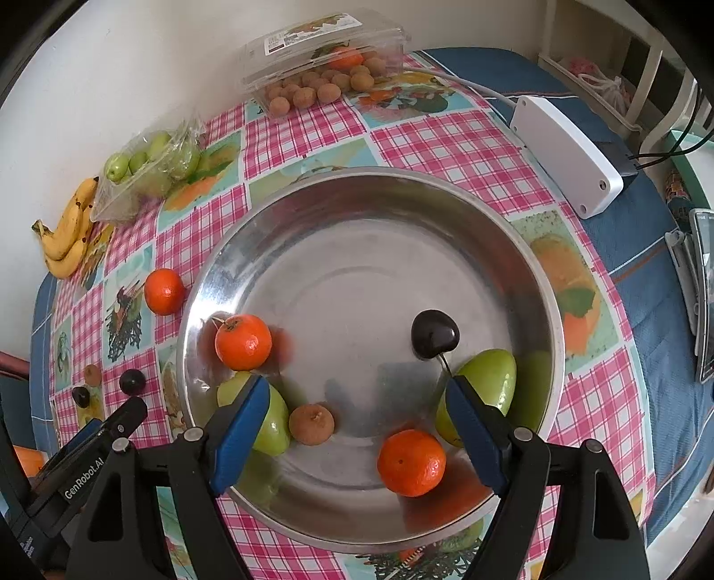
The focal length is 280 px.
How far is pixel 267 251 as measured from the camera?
187mm

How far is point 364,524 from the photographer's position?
0.12m

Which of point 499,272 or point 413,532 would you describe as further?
point 499,272

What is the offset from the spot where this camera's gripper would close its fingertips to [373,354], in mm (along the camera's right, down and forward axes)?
(10, -8, 35)

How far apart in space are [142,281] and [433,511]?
1.059 ft

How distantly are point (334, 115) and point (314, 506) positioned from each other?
331 mm

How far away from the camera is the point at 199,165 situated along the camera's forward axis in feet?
0.85

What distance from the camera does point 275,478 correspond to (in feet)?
0.47

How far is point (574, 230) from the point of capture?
0.16 meters

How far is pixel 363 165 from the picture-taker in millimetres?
204

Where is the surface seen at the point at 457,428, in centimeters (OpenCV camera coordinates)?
(3.8, 4.5, 8.9)

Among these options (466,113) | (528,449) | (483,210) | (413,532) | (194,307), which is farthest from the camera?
(466,113)

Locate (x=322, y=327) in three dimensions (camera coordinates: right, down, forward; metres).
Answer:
(-0.021, 0.014, 0.175)

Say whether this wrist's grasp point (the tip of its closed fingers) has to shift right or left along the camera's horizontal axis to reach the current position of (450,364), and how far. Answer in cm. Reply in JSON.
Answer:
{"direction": "right", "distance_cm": 5.5}

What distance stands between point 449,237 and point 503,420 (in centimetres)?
12.4

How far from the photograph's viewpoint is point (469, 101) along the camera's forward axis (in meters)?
0.20

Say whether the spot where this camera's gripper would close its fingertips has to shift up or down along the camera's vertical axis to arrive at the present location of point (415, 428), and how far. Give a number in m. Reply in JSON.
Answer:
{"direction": "down", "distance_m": 0.035}

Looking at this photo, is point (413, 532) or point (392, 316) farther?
point (392, 316)

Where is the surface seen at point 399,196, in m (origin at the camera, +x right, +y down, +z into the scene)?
(0.029, -0.072, 0.168)

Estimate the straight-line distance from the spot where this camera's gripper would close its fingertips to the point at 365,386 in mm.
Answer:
33

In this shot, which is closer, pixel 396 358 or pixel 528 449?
pixel 528 449

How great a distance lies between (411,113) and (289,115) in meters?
0.14

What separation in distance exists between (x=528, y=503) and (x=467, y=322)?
0.408 ft

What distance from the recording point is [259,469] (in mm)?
145

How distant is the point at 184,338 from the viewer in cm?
15.7

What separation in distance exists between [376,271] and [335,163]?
107 mm

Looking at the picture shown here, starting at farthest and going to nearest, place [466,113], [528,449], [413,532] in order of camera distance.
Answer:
[466,113] > [413,532] > [528,449]
